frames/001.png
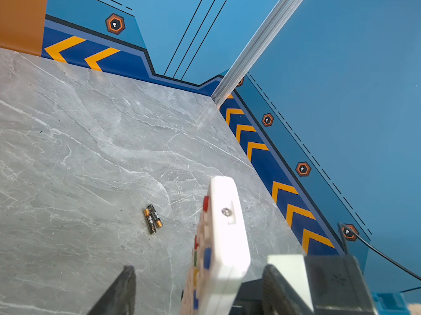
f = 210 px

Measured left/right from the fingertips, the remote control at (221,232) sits 1 cm to the right.
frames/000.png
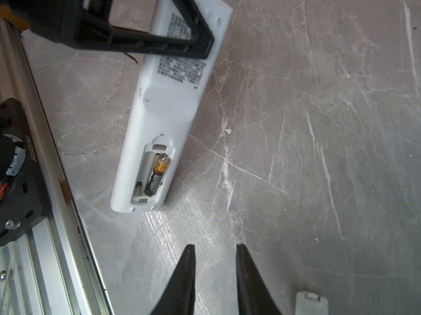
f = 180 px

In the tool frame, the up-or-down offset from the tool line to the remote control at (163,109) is 5 cm up.
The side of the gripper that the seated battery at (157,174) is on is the left.
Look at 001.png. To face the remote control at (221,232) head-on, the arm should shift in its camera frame up.
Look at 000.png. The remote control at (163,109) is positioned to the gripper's left.
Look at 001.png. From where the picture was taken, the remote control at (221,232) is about 9 cm away.
